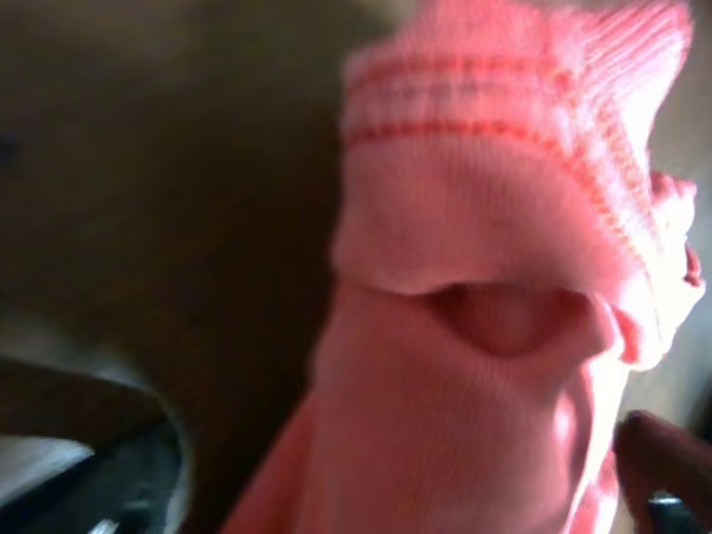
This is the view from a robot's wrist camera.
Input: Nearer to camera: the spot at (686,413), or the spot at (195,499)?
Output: the spot at (195,499)
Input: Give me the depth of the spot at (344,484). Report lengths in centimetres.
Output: 7.7 centimetres
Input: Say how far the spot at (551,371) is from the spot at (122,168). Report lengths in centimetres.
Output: 7.9 centimetres
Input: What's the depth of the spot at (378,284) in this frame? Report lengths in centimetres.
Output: 7.3 centimetres
